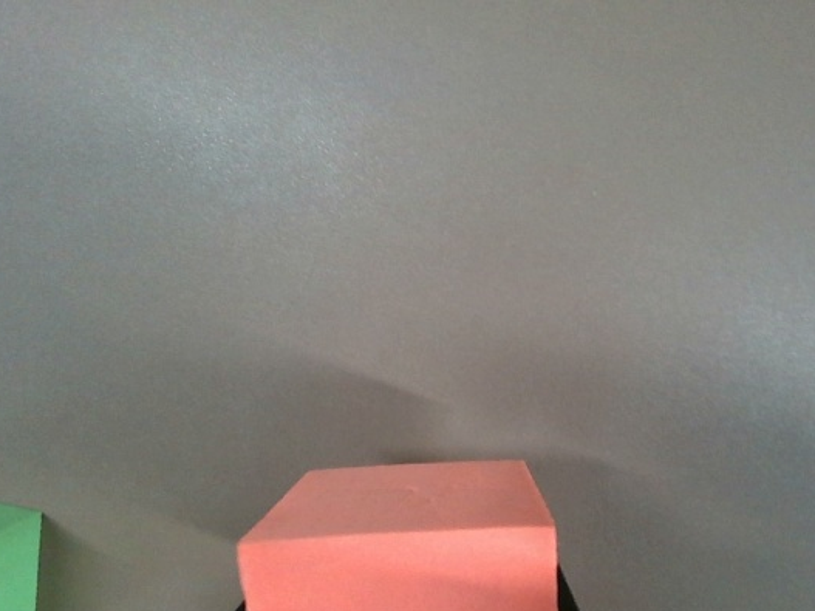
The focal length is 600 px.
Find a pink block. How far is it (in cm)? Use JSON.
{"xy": [399, 583], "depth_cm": 11.6}
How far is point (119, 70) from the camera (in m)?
0.205
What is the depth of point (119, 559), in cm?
24.0
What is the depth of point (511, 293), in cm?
21.4
